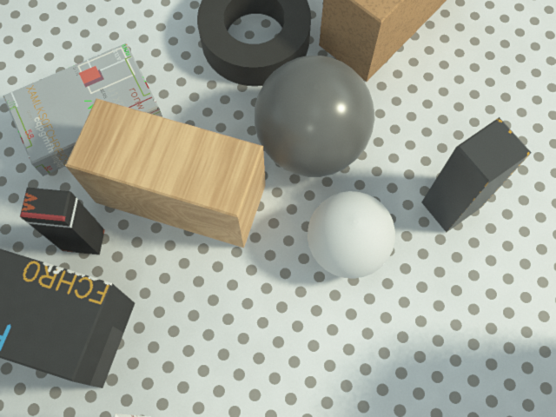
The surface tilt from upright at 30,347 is 90 degrees.
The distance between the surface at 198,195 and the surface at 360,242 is 7.2 cm.
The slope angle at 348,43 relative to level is 90 degrees.
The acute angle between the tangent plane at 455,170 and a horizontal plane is 90 degrees.
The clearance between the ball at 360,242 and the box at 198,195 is 2.8 cm.
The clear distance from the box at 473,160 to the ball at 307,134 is 3.5 cm.
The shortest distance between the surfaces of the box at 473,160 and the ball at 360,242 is 2.4 cm.
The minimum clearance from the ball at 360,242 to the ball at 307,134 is 1.0 cm.
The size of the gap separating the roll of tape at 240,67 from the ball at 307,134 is 1.2 cm.
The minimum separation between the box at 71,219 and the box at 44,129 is 3.0 cm.
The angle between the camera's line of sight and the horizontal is 71 degrees.
